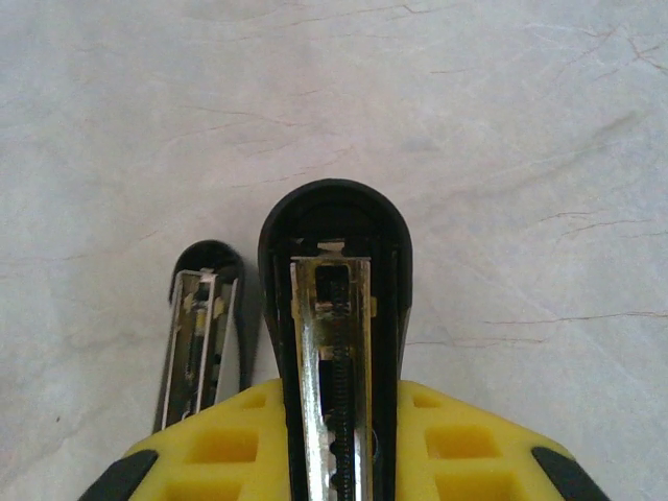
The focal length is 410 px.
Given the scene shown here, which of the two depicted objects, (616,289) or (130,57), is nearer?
(616,289)

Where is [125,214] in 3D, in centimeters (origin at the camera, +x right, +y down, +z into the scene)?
(-9.1, -1.7, 18.3)

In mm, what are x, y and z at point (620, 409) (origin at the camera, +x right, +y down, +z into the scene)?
(94, 51, 131)

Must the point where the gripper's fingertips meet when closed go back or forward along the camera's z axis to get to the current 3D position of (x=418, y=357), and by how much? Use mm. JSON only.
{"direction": "forward", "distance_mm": 54}

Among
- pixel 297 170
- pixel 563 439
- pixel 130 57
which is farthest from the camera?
pixel 130 57

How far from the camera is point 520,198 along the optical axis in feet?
0.485

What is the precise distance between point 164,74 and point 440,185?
13.7 cm

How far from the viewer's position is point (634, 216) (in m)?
0.139

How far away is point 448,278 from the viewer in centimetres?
14.9

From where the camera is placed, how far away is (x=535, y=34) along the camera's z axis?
0.156 m

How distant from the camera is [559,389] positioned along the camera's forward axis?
136 mm

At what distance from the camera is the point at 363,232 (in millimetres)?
74

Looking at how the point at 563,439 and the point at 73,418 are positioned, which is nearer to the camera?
the point at 563,439

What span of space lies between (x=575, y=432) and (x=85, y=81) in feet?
0.838

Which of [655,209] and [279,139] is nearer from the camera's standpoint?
[655,209]

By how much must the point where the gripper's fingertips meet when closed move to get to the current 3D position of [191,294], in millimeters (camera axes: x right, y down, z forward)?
(-49, -20, 48)

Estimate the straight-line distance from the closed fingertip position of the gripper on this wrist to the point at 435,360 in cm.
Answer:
6.4

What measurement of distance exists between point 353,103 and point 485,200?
66 millimetres

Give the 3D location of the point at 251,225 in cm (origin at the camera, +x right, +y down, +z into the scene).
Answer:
(-3.2, -1.1, 16.9)

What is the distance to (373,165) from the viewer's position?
0.531 ft

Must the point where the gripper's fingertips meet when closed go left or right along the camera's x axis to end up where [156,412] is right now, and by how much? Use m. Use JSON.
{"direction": "left", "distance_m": 0.060}

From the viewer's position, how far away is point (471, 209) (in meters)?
0.151

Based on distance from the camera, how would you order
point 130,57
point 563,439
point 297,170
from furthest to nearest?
point 130,57 → point 297,170 → point 563,439

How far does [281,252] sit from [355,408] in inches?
1.20

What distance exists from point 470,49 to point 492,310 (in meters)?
0.102

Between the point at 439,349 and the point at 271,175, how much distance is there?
0.095 meters

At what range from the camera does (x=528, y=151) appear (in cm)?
15.0
